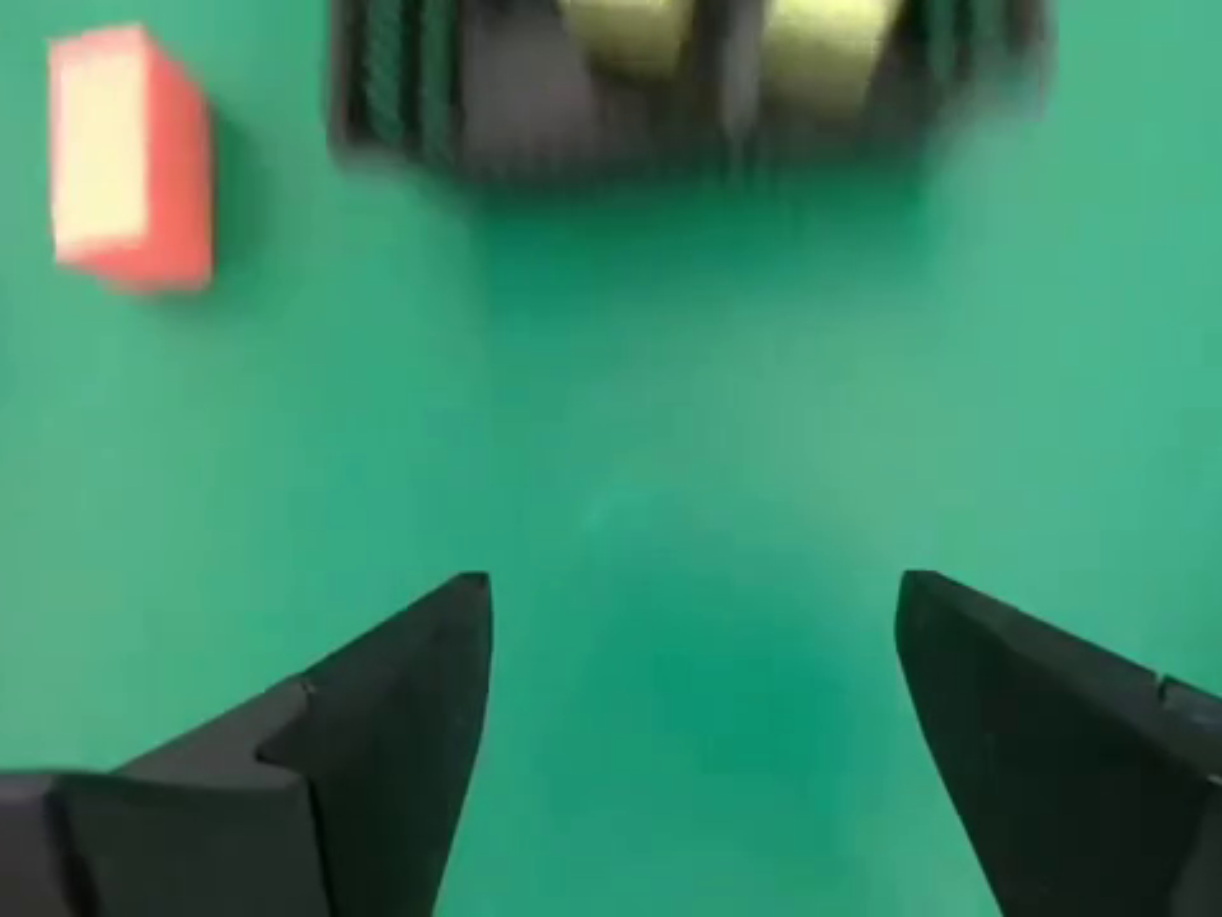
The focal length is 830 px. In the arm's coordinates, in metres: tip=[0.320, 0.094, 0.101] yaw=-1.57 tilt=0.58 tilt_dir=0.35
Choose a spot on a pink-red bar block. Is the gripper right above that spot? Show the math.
Pink-red bar block: pixel (133, 220)
Where the gripper would land: (749, 610)
Offset right in the image ≈ -0.154 m
Offset up in the image ≈ 0.100 m
Image right, in the arm's axes = (cos(yaw), sin(yaw)) = (cos(-1.57), sin(-1.57)) = (0.001, -1.000)
Image up, in the arm's axes = (-sin(yaw), cos(yaw)) = (1.000, 0.001)
Move = offset right × image right + offset up × image up = -0.154 × (0.001, -1.000) + 0.100 × (1.000, 0.001) = (0.100, 0.154) m
Goal = tip + move = (0.320, 0.094) + (0.100, 0.154) = (0.420, 0.248) m
Length of the move = √(0.100² + 0.154²) = 0.184 m
Lined up (within 0.02 m)? 0.184 ≥ 0.02, so no
